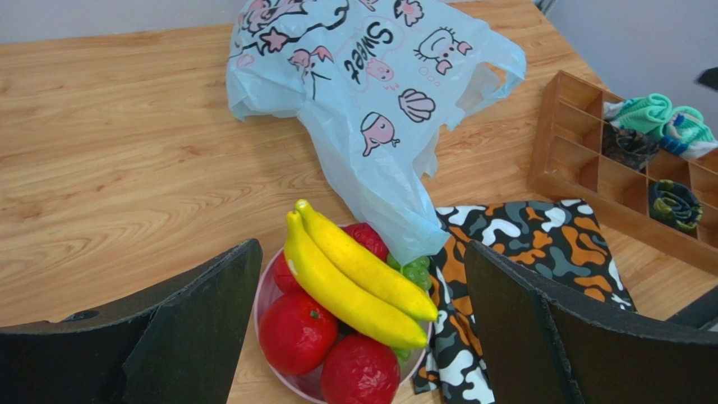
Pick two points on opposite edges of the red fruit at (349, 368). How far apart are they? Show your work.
Physical span ≈ 7.0 cm
Edge pixels: (323, 368), (399, 368)
Span in the image = 399 - 323 = 76 px
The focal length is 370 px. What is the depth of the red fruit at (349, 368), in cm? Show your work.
Distance = focal length · physical span / span in the image = 370 · 7.0 / 76 = 34.1 cm
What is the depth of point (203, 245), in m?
0.429
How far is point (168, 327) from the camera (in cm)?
8.0
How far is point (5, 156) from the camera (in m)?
0.428
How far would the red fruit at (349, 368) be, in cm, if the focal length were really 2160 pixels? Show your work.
Distance = focal length · physical span / span in the image = 2160 · 7.0 / 76 = 198.9 cm
